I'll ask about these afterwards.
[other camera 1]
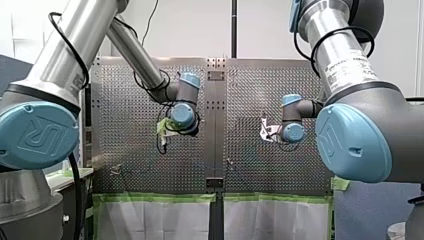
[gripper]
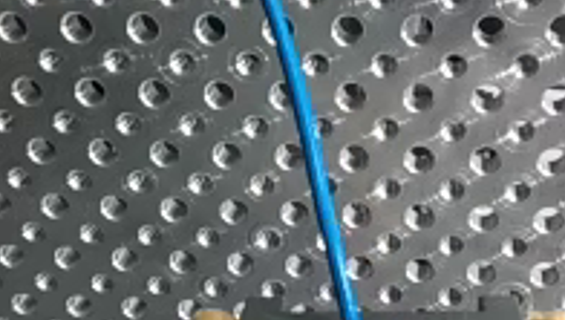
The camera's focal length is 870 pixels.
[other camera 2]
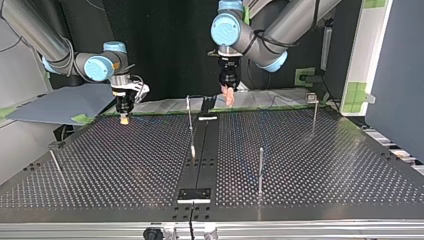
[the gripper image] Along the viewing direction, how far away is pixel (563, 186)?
Looks like 25.5cm.
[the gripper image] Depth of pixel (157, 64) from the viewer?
About 26.5cm from the camera.
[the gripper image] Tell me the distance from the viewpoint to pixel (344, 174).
Maybe 26.8cm.
